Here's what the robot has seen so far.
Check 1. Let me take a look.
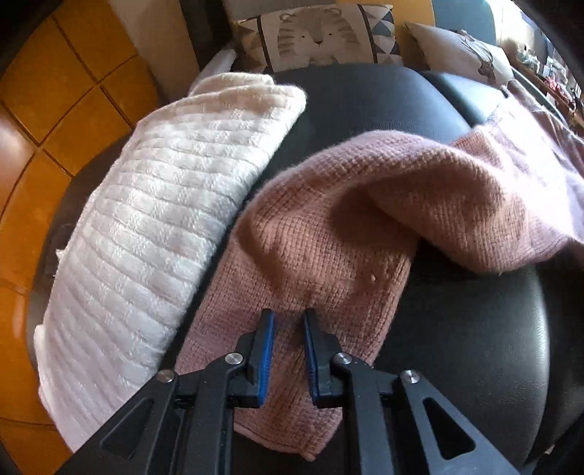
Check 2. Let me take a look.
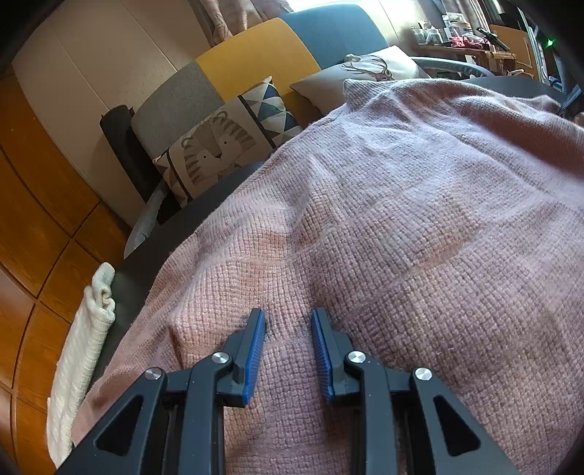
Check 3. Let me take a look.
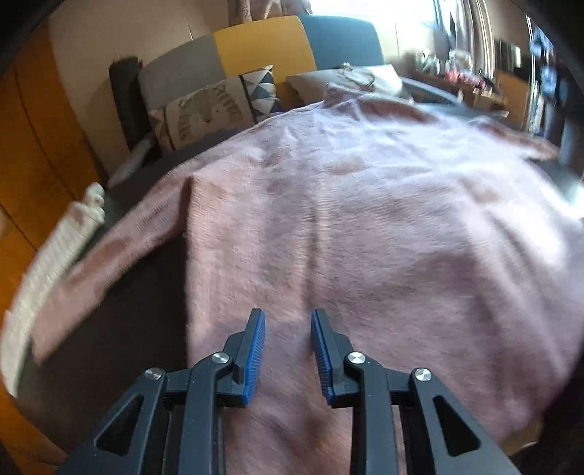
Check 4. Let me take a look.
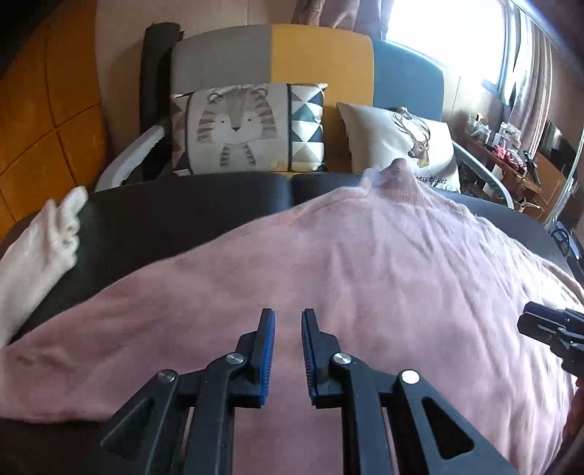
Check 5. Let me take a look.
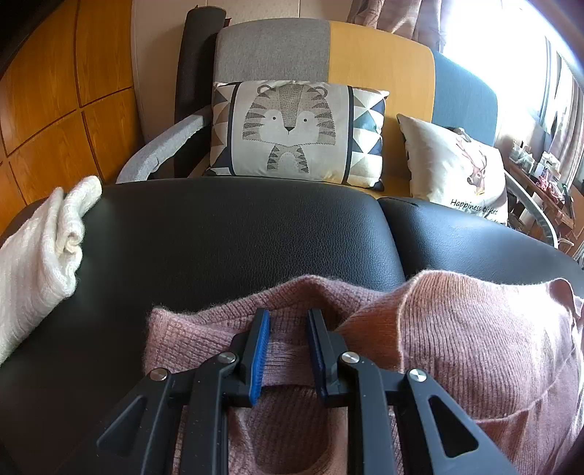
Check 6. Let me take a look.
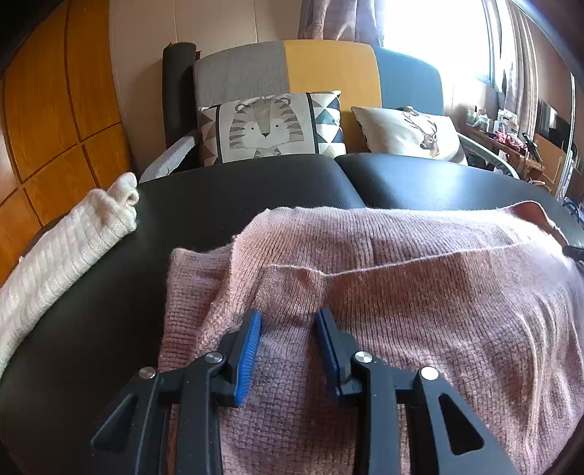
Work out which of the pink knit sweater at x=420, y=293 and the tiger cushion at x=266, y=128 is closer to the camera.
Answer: the pink knit sweater
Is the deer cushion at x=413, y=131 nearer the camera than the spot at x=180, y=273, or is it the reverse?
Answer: the spot at x=180, y=273
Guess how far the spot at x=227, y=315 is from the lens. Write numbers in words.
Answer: one hundred twelve millimetres
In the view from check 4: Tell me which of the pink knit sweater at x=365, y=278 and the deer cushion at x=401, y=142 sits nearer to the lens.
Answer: the pink knit sweater
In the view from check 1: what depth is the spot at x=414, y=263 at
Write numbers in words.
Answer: one hundred twenty-four millimetres
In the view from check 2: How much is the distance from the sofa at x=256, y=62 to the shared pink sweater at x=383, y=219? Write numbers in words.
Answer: eight hundred thirteen millimetres
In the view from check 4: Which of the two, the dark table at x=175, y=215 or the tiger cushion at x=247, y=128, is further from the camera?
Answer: the tiger cushion
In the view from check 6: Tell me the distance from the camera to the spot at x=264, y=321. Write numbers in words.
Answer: one hundred seventeen millimetres
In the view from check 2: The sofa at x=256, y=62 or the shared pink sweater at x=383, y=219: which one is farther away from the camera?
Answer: the sofa
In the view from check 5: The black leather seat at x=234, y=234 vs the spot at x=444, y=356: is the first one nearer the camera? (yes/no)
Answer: no
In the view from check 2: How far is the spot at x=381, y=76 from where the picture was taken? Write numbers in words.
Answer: four hundred ninety-nine millimetres
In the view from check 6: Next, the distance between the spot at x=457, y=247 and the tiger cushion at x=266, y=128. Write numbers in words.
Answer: seven hundred ten millimetres
